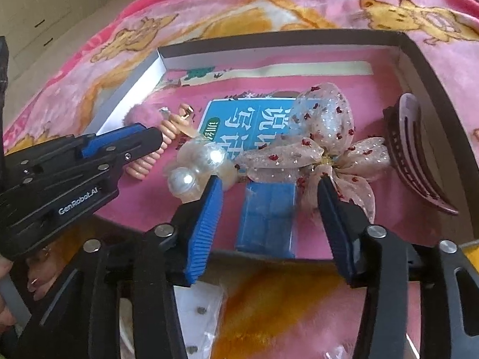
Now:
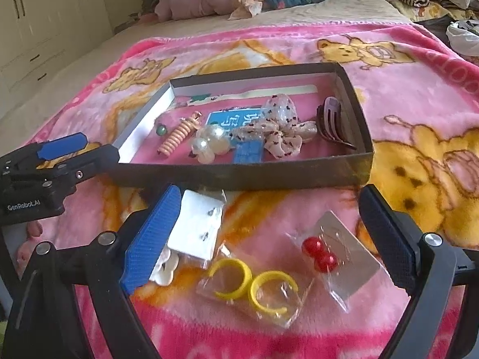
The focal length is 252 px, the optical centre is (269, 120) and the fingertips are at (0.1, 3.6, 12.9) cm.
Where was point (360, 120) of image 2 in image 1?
[458, 145]
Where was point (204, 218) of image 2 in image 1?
[192, 319]
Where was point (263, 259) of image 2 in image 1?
out of view
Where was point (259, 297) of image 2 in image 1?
out of view
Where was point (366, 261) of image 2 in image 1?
out of view
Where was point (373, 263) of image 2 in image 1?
out of view
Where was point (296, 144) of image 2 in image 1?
[358, 197]
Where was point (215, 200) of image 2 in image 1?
[208, 289]
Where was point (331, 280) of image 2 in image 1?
out of view
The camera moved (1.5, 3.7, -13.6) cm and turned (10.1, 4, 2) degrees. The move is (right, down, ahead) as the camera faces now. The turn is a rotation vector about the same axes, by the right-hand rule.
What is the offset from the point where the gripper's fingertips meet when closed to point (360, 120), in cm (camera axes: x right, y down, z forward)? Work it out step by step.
In image 1: (458, 145)
Lens distortion: too large to triangulate
Estimated depth ≈ 26.6 cm
Right of the camera ≈ 10.0 cm
Down from the camera ≈ 0.0 cm
Offset = (right, down, depth) - fingertips = (10.0, 0.0, 26.6) - (0.1, 3.6, 12.9) = (9.9, -3.6, 13.7) cm
If I closed now, would that point be between the fingertips? no
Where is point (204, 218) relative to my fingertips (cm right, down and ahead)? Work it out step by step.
In image 1: (192, 319)
Lens distortion: too large to triangulate
Estimated depth ≈ 21.3 cm
Right of the camera ≈ -6.0 cm
Down from the camera ≈ 9.0 cm
Offset = (right, down, depth) - fingertips = (-6.0, 9.0, 21.3) - (0.1, 3.6, 12.9) = (-6.1, 5.4, 8.4) cm
If I closed now, would that point be between the fingertips? no
